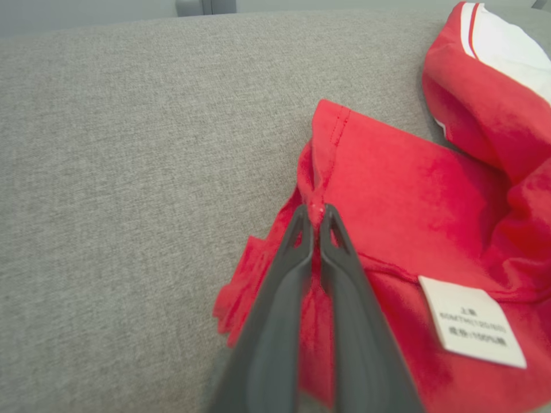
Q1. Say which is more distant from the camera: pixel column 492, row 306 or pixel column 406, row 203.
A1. Pixel column 406, row 203

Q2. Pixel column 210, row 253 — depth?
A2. 12.6 cm

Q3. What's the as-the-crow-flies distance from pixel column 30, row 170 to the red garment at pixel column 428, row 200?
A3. 19.6 cm

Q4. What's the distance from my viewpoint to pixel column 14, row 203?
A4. 13.2 cm

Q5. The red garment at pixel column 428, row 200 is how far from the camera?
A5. 13.8 cm

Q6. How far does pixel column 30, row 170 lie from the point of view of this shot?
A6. 14.1 cm

